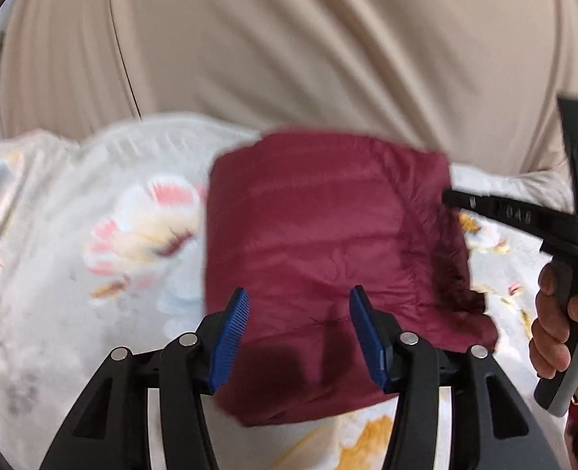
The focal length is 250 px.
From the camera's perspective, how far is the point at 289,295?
0.159 metres

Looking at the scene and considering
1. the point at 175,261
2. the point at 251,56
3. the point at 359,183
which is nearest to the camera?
the point at 359,183

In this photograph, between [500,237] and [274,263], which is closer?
[274,263]

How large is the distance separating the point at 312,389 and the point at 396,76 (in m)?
0.448

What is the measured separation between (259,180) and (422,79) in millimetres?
365

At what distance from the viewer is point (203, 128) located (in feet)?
1.270

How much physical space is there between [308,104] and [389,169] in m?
0.234

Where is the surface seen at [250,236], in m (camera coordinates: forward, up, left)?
(0.182, -0.001, 0.028)

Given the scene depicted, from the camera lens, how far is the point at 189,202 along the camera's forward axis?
326 mm

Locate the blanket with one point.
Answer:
(77, 287)

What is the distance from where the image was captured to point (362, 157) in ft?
0.761

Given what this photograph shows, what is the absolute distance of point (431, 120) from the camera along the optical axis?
0.395 meters

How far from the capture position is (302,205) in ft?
0.650

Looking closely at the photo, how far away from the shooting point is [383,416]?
0.510 ft

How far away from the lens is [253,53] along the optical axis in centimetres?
30.9

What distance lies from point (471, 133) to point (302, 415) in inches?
23.52

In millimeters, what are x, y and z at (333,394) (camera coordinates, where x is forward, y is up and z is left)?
(140, -108, -29)

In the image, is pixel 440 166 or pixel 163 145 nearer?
pixel 440 166
